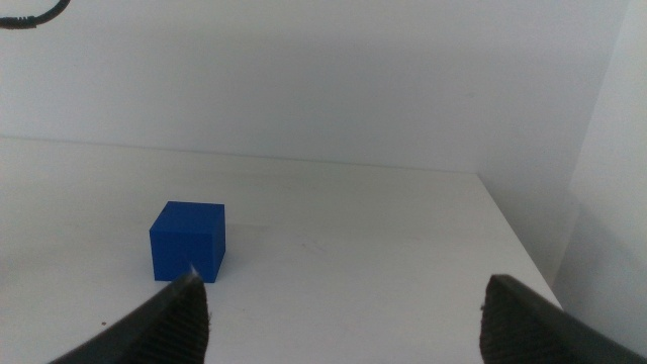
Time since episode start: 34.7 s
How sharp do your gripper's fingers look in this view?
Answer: Blurry and out of focus.
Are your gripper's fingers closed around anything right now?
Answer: No, they're empty.
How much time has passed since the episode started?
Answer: 34.7 seconds have passed since the episode started.
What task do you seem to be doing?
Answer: I seem to be approaching a block on a white surface, perhaps to pick it up.
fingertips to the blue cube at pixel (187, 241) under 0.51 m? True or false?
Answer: True.
